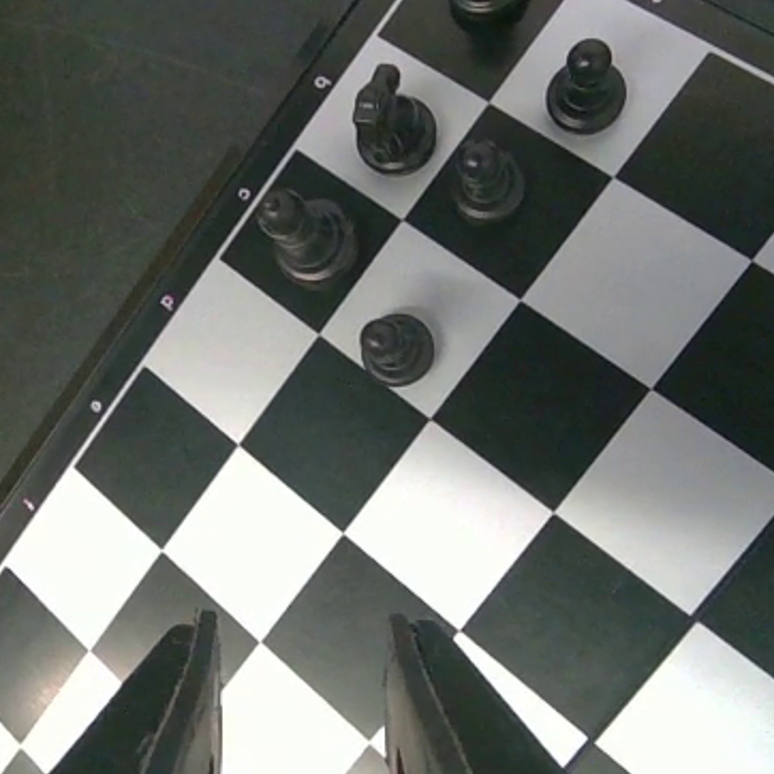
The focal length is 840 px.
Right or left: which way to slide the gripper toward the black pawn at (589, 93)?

Right

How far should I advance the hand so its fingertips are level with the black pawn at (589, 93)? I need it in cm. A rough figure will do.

10 centimeters

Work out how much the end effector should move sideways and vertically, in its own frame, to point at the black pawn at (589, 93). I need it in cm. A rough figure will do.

Right by 6 centimeters, then up by 5 centimeters

